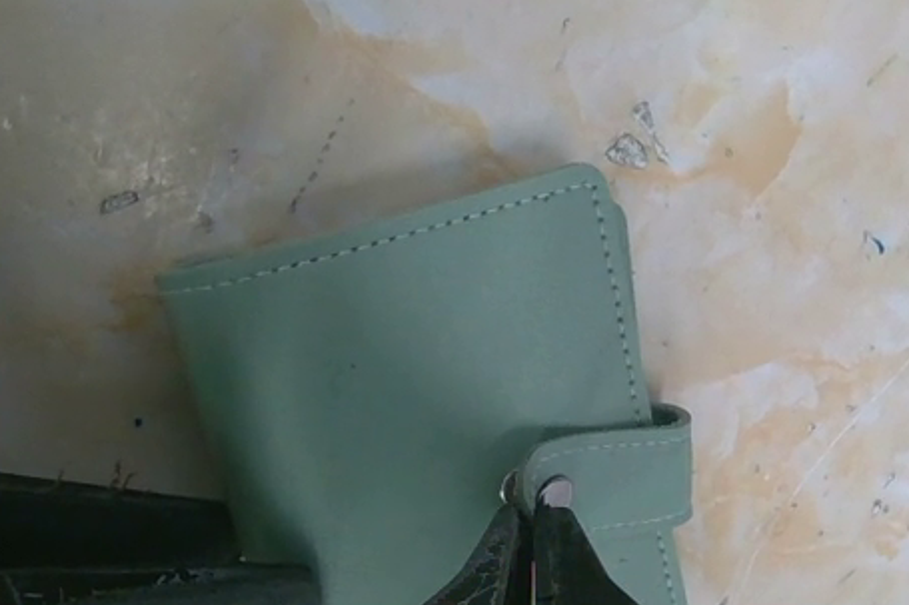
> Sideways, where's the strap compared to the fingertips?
Right: 1.5 centimeters
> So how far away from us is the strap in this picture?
16.2 centimeters
